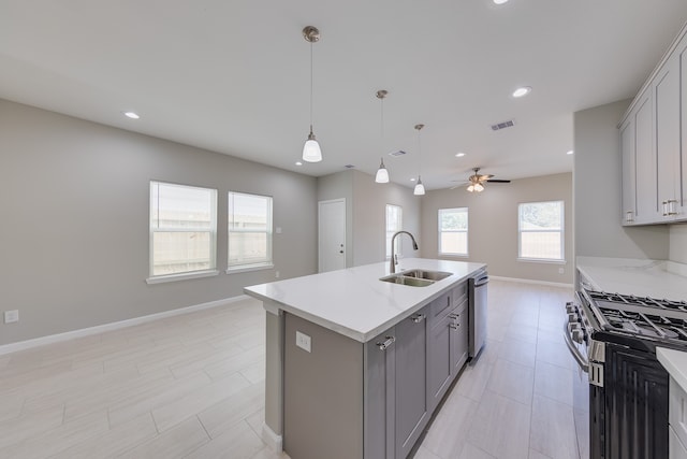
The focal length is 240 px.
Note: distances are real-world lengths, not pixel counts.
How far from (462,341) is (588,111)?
2.93 meters

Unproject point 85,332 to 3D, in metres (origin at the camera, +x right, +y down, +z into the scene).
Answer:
(-3.25, 1.30, 2.99)

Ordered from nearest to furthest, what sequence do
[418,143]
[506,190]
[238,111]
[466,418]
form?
[466,418] < [238,111] < [418,143] < [506,190]

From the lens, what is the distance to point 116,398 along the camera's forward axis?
1.91 m

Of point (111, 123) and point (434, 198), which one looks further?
point (434, 198)

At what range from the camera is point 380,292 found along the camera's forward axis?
1.57 meters

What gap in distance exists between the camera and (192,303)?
390 centimetres

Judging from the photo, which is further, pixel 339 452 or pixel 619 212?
pixel 619 212

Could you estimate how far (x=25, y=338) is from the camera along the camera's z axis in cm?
267

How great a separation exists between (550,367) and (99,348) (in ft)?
15.7

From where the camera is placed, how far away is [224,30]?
170cm

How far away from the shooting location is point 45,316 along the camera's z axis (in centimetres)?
277

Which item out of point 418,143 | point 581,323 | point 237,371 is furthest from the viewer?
point 418,143

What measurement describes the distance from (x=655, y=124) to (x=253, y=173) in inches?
200

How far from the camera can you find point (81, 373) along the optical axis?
7.27ft

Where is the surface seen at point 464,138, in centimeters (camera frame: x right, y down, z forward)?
(179, -135, 353)

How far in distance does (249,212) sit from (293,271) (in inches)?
65.5

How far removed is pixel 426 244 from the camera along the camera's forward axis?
7.80 m

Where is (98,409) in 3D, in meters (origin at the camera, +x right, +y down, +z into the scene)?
(-1.85, 1.35, 1.79)

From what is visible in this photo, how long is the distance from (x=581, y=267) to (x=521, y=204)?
4.14 meters

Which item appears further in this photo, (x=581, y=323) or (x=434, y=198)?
(x=434, y=198)

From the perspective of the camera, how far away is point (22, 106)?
265 cm

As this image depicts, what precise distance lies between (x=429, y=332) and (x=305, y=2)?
225 centimetres
